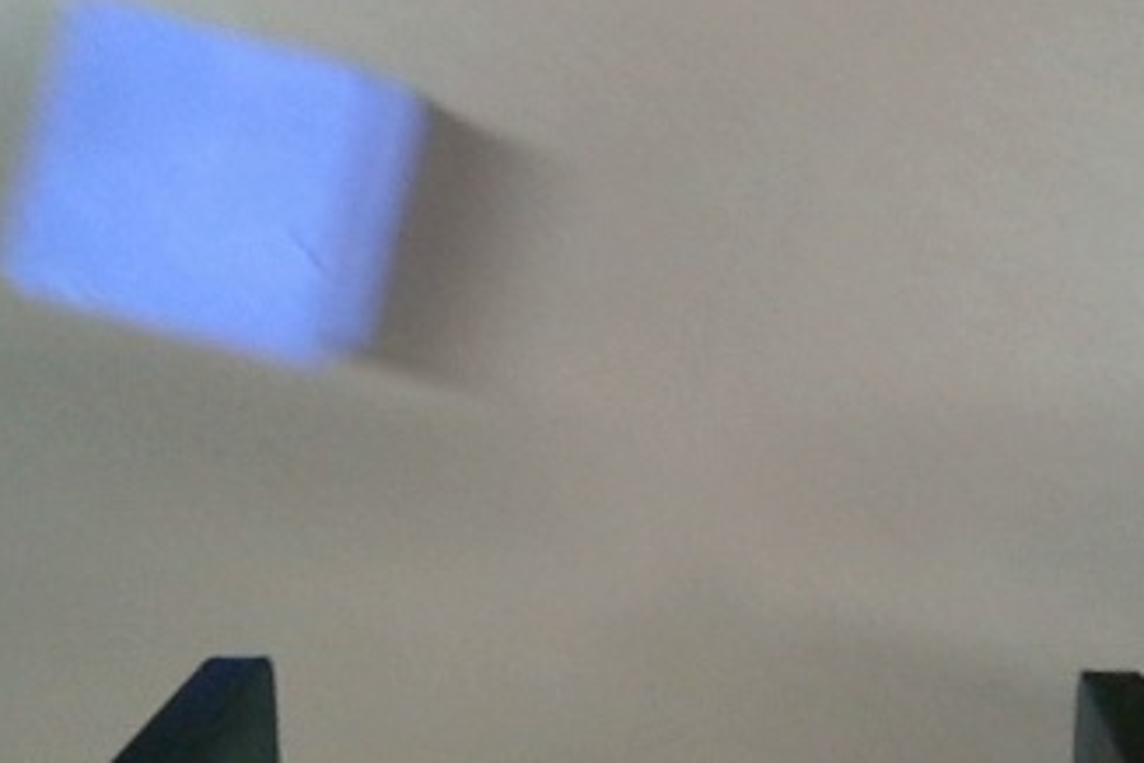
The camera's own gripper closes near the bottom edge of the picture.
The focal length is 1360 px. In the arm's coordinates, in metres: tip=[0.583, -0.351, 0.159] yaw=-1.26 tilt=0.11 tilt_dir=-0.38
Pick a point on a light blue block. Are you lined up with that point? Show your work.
Light blue block: at (211, 190)
Going straight down, the gripper lands at: (673, 484)
Gap right in the picture ≈ -0.088 m
Gap up in the picture ≈ 0.070 m
Picture right, in the arm's axes = (cos(yaw), sin(yaw)) = (cos(-1.26), sin(-1.26)) = (0.306, -0.952)
Picture up, in the arm's axes = (-sin(yaw), cos(yaw)) = (0.952, 0.306)
Move = gap right * picture right + gap up * picture up = -0.088 * (0.306, -0.952) + 0.070 * (0.952, 0.306) = (0.040, 0.105) m
New position = tip + move = (0.583, -0.351) + (0.040, 0.105) = (0.623, -0.246) m
Length of the move = sqrt(0.040^2 + 0.105^2) = 0.112 m
Lined up (within 0.02 m)? 0.112 >= 0.02, so no
